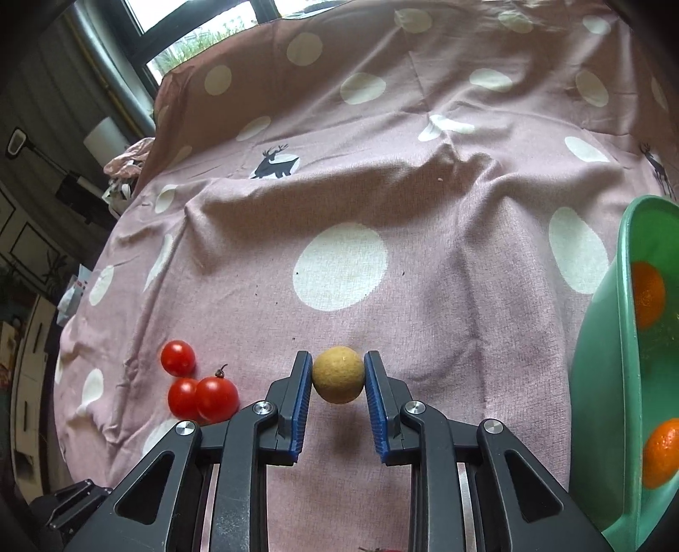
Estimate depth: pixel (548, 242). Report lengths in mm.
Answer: 131 millimeters
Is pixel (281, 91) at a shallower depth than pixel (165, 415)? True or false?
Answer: false
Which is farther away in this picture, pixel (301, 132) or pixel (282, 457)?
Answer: pixel (301, 132)
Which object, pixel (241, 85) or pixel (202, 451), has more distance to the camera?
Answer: pixel (241, 85)
